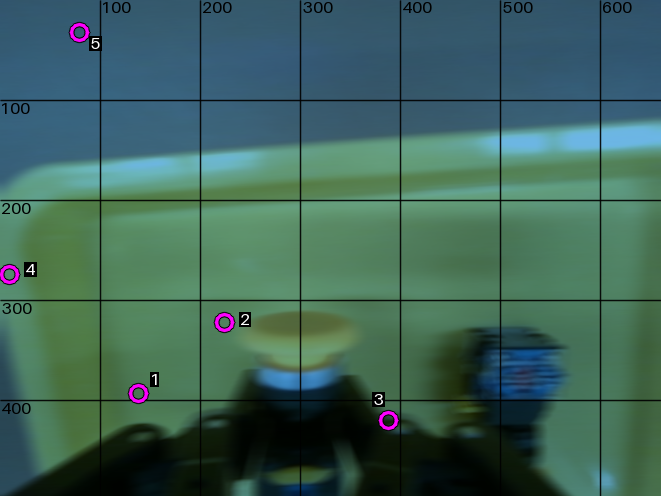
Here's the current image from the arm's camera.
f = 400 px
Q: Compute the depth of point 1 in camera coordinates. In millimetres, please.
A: Roughly 210mm
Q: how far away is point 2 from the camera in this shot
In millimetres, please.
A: Roughly 204mm
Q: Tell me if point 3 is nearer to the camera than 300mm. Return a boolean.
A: True
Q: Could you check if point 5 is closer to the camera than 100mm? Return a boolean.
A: False
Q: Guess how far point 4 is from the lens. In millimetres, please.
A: Roughly 166mm
